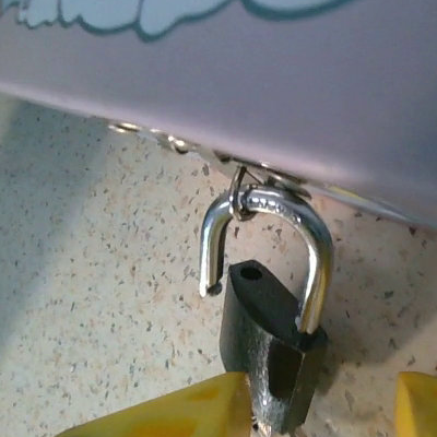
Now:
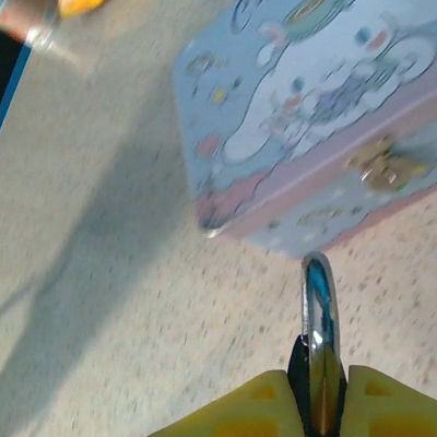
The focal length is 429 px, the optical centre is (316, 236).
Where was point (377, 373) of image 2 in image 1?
on the gripper
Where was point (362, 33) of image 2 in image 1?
out of view
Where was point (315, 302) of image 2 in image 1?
moved
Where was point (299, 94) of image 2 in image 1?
out of view
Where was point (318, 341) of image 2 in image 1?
moved
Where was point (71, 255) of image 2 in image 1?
out of view
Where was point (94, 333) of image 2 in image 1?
out of view
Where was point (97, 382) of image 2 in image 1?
out of view
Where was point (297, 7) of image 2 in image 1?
out of view
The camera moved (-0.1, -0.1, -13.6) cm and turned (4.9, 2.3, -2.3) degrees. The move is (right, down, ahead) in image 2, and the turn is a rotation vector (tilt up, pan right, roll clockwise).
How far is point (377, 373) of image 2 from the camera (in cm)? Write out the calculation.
In image 1: it moves with the camera, so can't triangulate
Depth ≈ 8.8 cm
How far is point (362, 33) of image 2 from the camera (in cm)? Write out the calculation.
In image 1: out of view, so can't triangulate
Depth ≈ 17.8 cm
